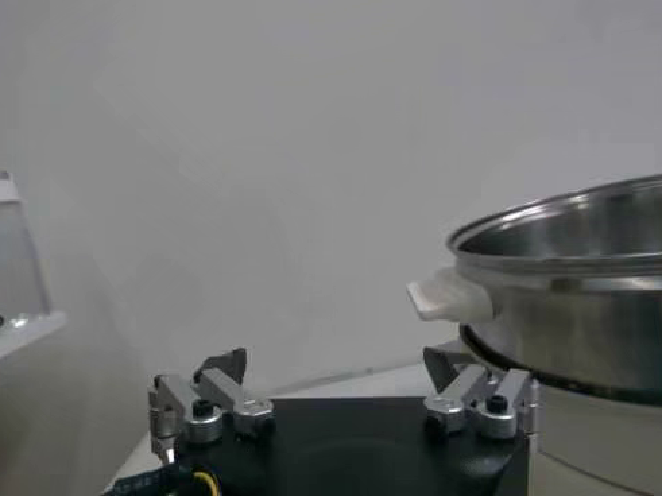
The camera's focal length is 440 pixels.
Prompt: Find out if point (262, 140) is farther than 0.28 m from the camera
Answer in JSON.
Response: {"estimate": true}

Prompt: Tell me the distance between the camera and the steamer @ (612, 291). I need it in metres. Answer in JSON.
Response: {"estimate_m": 0.211}

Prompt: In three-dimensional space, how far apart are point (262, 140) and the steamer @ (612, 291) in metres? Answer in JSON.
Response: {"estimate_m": 0.511}

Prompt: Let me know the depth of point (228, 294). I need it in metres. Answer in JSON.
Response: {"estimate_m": 0.657}

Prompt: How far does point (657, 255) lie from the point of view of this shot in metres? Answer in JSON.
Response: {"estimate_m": 0.196}

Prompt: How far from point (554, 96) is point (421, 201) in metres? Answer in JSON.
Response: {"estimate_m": 0.233}

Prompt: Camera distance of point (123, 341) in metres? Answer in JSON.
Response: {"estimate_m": 0.666}

